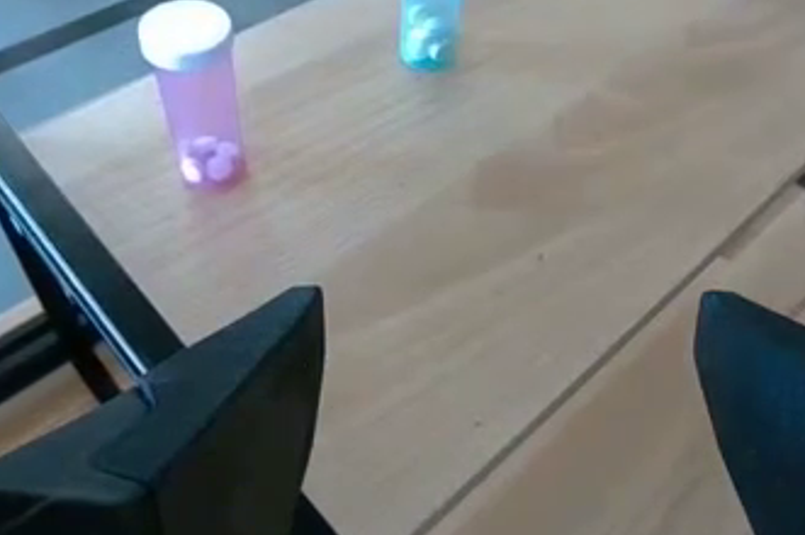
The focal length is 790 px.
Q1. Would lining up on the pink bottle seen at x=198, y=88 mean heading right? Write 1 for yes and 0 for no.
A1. 0

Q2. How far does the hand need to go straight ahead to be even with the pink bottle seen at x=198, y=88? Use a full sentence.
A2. Looking down the gripper's axis, the fingertips are behind the pink bottle seen at x=198, y=88 by 0.138 m.

